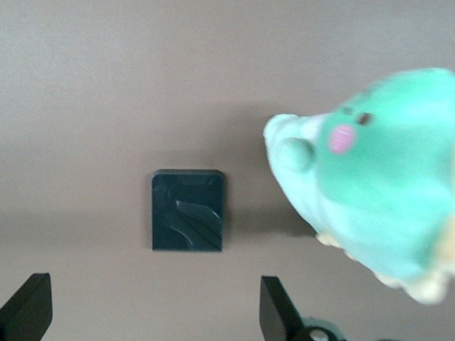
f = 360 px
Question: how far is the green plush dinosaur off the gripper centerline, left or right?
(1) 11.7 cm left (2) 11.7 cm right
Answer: 2

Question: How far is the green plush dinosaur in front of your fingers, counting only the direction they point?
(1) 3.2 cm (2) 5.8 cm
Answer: 1

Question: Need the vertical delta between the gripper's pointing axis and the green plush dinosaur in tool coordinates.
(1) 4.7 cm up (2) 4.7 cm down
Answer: 1

